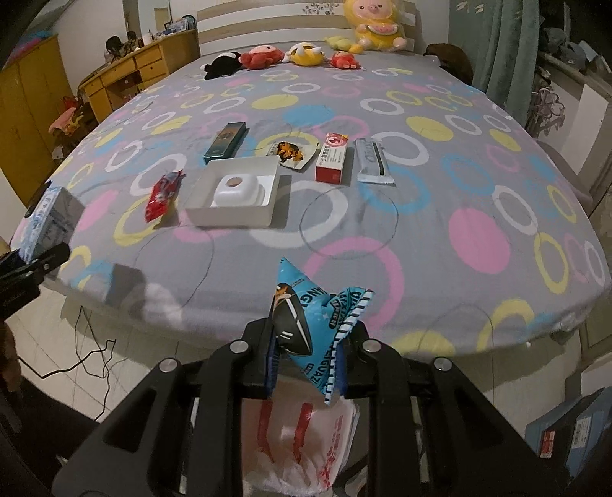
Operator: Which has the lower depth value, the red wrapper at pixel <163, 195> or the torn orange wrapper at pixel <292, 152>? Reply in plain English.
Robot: Comparing how far the red wrapper at pixel <163, 195> and the torn orange wrapper at pixel <292, 152> are from the camera, the nearer is the red wrapper.
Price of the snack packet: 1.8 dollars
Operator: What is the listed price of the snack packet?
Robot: The snack packet costs 1.8 dollars.
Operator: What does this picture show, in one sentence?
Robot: A black robotic gripper holds a blue packet in front of a bed with small packages and plush toys on it.
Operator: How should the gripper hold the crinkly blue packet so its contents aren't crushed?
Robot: Gently, with a light grip
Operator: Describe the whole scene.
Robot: A bed with a grey sheet covered in colourful circles and rings has several small packages and a white open box on it. Plush toys sit at the far end near the headboard, and a wooden desk stands to the left. In the foreground, a black gripper holds a blue packet above a plastic bag.
